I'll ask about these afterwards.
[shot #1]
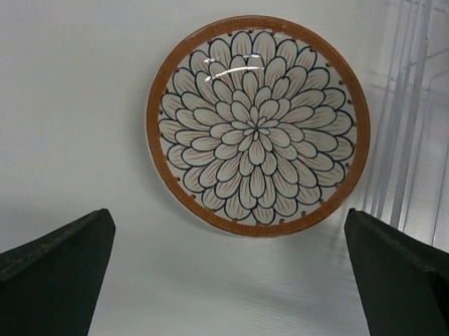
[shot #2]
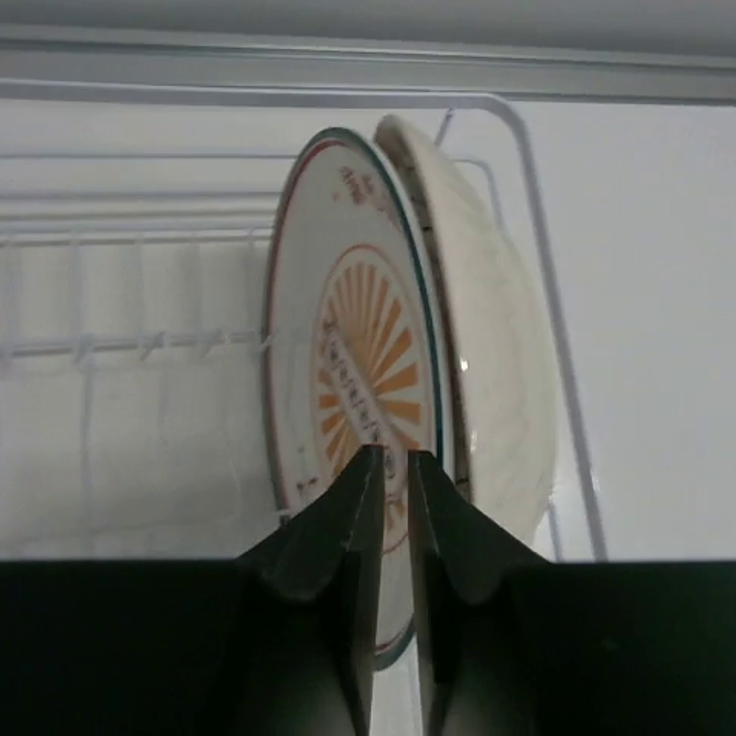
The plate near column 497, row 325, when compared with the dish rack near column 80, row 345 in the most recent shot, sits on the right.
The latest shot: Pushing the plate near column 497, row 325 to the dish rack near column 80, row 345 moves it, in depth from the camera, farther
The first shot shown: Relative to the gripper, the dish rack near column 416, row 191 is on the right.
